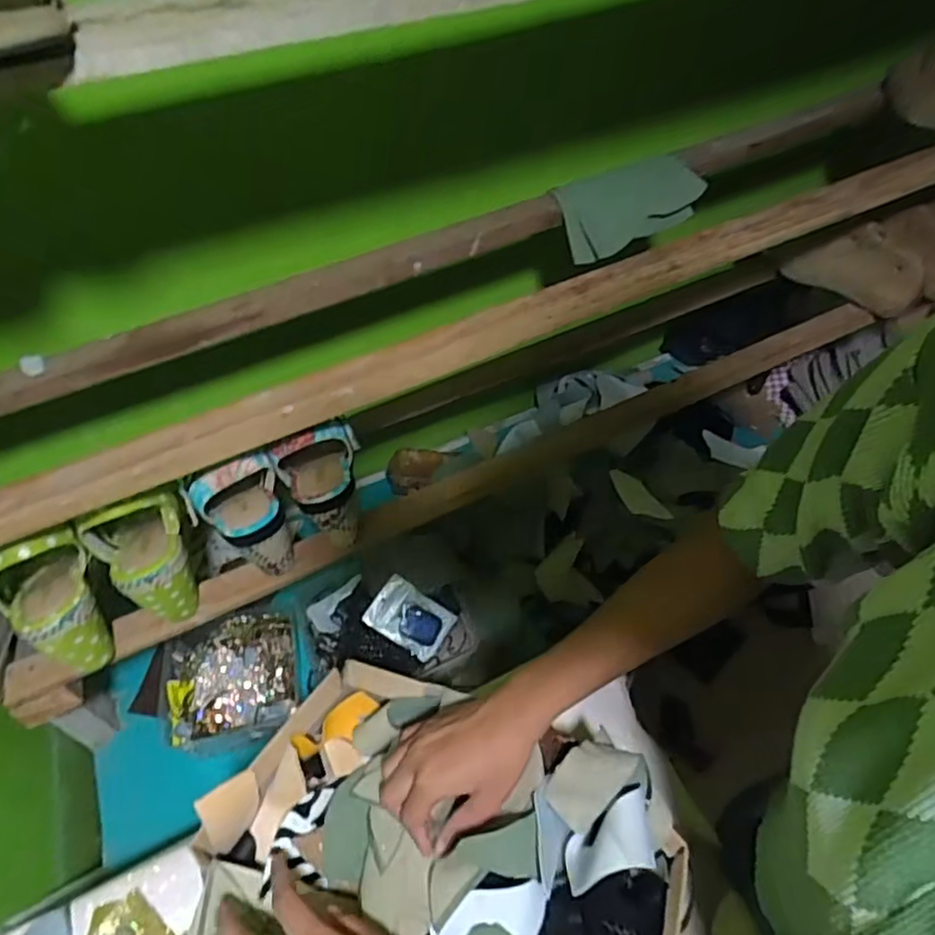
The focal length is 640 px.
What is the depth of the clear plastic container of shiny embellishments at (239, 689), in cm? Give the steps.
Edge pixels: (233, 614), (233, 747)
Real span ~ 16.2 cm
Apparent span = 747 - 614 = 133 px
Depth = focal length * real span / apparent span = 640 * 16.2 / 133 = 78.0 cm
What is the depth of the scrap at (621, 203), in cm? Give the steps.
Edge pixels: (564, 228), (707, 183)
Real span ~ 17.0 cm
Apparent span = sqrt((707 - 564)**2 + (228 - 183)**2) = 150 px
Depth = focal length * real span / apparent span = 640 * 17.0 / 150 = 72.5 cm
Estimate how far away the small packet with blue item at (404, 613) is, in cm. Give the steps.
Edge pixels: (375, 596), (444, 641)
Real span ~ 10.1 cm
Apparent span = sqrt((444 - 375)**2 + (641 - 596)**2) = 82 px
Depth = focal length * real span / apparent span = 640 * 10.1 / 82 = 78.8 cm
